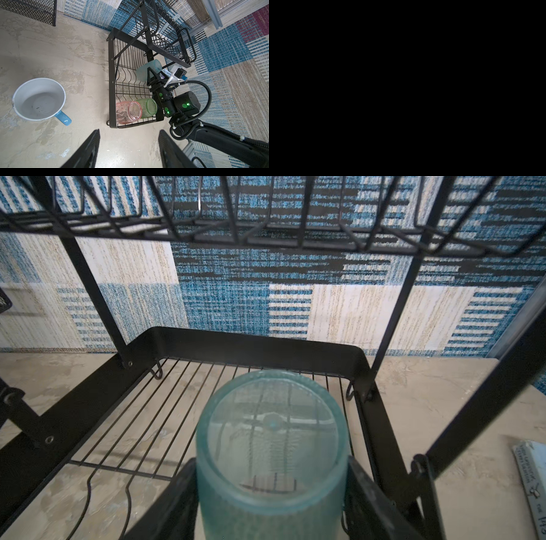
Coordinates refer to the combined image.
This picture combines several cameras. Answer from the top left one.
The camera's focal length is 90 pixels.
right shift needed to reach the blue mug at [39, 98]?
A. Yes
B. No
B
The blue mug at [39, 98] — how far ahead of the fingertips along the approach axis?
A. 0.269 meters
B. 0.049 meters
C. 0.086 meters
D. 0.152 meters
D
